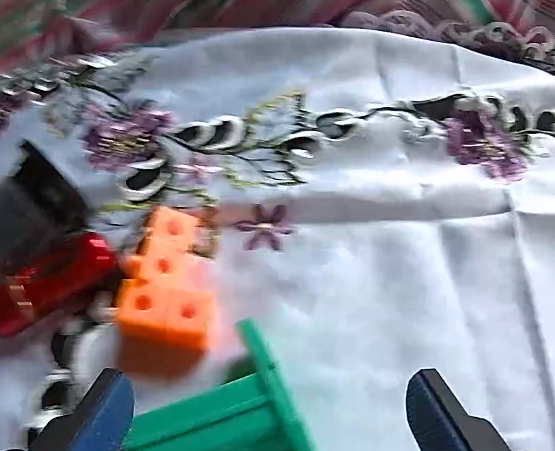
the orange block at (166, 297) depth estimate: 17.5 cm
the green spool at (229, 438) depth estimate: 12.7 cm
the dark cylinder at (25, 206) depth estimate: 18.3 cm
